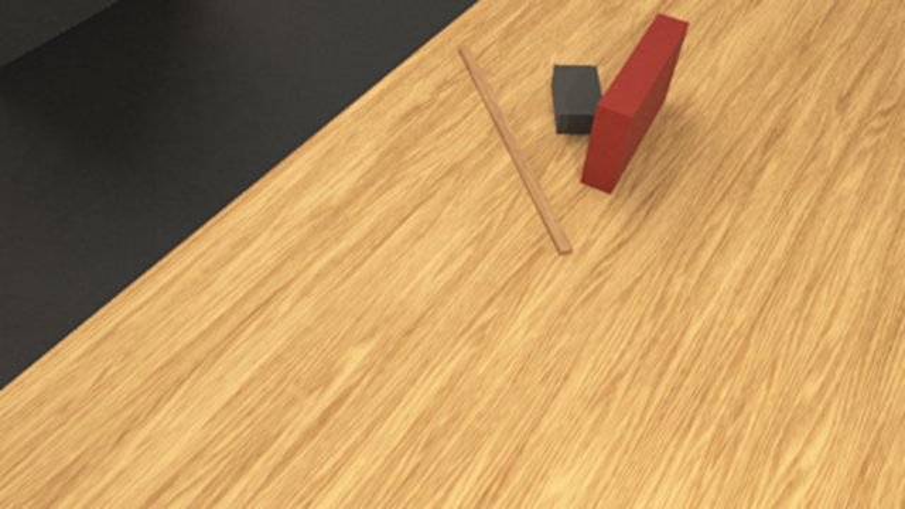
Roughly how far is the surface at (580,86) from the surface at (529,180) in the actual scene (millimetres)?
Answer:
120 mm.
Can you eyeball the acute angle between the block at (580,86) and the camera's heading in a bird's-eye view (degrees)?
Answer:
1 deg.
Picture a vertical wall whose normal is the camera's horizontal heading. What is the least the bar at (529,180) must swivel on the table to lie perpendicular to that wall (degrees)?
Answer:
18 deg.
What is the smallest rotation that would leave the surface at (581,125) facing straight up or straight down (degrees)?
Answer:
90 deg.
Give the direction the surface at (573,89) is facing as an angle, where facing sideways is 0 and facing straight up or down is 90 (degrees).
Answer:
90 deg.
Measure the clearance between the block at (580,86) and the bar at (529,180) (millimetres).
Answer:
41 mm.
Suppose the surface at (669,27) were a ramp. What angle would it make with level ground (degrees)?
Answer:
0 deg.
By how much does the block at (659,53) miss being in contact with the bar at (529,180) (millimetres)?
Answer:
38 mm.
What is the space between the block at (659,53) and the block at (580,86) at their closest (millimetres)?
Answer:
7 mm.
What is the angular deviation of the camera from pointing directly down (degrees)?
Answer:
38 deg.
